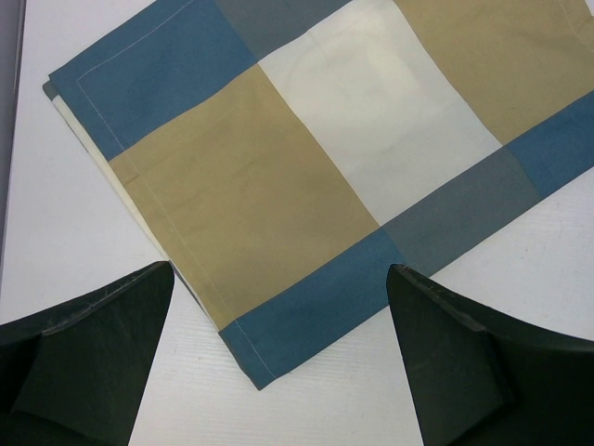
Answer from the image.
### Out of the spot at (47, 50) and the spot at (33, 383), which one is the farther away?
The farther one is the spot at (47, 50).

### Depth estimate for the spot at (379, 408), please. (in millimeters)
It's 341 mm away.

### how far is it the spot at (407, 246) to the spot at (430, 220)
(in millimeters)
Somewhere around 32 mm.

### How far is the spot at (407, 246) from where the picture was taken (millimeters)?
The camera is 336 mm from the spot at (407, 246).

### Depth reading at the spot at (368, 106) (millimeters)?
It's 341 mm away.

